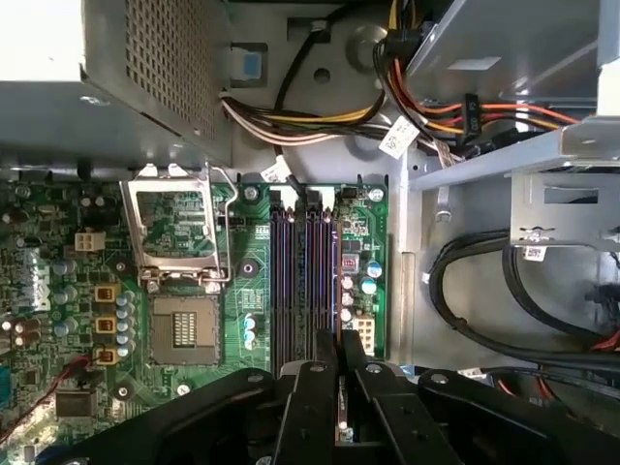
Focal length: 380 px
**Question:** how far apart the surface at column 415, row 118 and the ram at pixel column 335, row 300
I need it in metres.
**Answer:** 0.107 m

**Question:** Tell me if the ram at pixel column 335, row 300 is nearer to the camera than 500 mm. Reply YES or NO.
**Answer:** YES

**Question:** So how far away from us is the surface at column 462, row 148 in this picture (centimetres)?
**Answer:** 20.3 cm

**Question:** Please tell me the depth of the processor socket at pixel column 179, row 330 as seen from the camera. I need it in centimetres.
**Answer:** 22.5 cm

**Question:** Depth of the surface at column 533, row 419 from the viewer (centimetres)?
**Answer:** 8.7 cm

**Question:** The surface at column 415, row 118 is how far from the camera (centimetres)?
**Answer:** 19.0 cm

